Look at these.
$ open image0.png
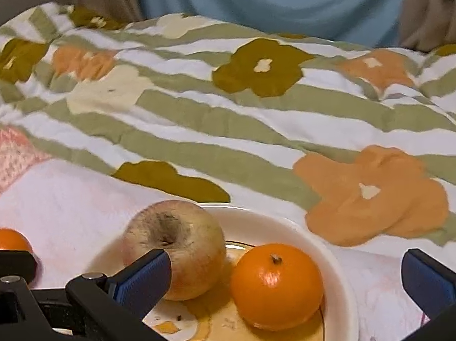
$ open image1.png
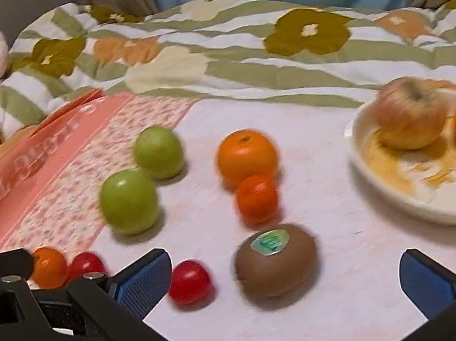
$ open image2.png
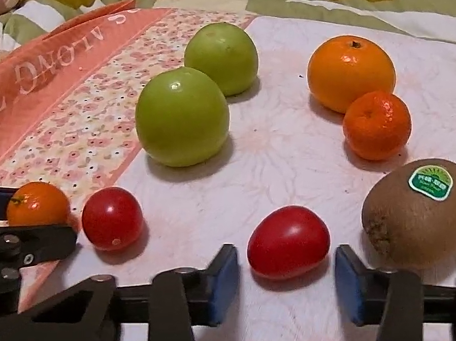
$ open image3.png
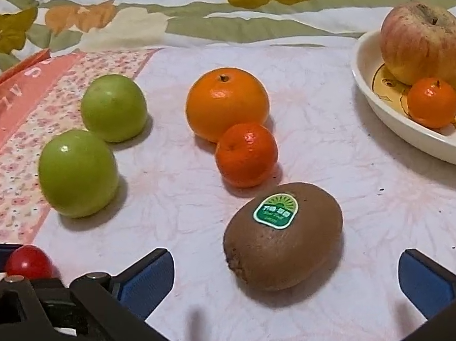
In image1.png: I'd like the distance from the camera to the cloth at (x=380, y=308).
That's 9.5 inches.
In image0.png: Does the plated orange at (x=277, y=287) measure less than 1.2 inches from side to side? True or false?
False.
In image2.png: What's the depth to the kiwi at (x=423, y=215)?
5.6 inches from the camera.
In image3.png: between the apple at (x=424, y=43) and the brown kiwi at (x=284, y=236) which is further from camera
I think the apple.
